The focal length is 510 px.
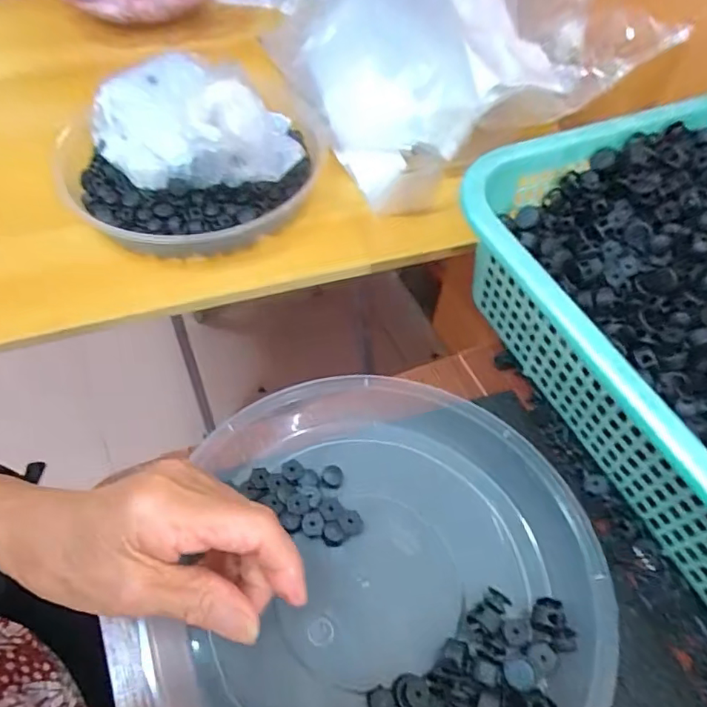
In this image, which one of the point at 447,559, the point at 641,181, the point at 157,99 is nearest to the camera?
the point at 447,559

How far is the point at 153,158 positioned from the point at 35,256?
0.431ft

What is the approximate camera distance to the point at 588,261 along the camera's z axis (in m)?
0.375

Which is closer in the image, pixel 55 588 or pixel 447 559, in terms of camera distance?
pixel 55 588

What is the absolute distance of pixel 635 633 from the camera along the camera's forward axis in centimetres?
28.2

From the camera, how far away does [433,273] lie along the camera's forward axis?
47.44 inches

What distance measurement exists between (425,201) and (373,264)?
8.3 cm

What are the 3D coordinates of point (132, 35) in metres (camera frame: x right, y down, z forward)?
(-0.271, -0.378, 0.643)

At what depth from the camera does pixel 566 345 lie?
320 millimetres

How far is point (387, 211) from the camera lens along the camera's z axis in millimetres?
484

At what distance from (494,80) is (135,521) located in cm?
46.3

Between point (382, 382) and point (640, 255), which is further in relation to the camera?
point (640, 255)

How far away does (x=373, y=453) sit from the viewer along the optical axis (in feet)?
1.092

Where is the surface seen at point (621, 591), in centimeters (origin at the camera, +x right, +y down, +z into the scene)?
(15.1, 13.8, 29.4)

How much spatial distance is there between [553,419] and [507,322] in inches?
2.94

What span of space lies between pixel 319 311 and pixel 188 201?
2.087ft

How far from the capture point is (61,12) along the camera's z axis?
664 mm

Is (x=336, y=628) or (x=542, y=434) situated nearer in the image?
(x=336, y=628)

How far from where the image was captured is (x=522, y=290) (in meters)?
0.345

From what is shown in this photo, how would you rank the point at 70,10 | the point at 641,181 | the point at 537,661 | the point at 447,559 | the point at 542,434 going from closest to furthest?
the point at 537,661 → the point at 447,559 → the point at 542,434 → the point at 641,181 → the point at 70,10

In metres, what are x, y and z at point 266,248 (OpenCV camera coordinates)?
(-0.078, -0.088, 0.453)

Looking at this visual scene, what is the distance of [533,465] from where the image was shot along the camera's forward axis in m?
0.302

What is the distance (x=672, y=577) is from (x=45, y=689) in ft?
1.299
